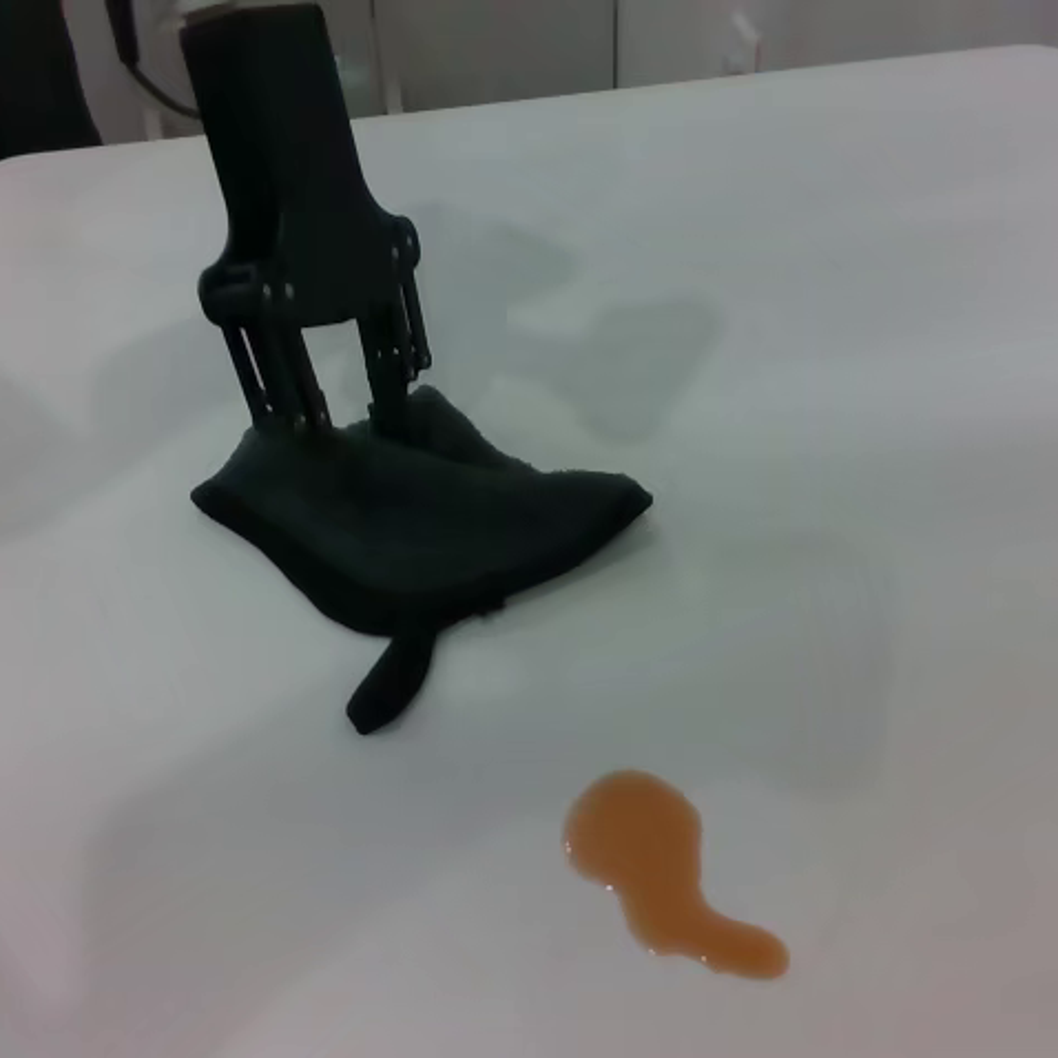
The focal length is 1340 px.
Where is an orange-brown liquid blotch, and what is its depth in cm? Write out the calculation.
Location: (667, 879)
Edge pixels: (589, 786), (757, 977)
Span in pixels = sqrt((757 - 589)^2 + (977 - 786)^2) = 254 px
True span: about 7.1 cm
Depth = focal length * true span / span in pixels = 1340 * 7.1 / 254 = 37.5 cm
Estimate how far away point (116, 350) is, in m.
0.562
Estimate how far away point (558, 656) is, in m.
0.428
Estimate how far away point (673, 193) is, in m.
0.629
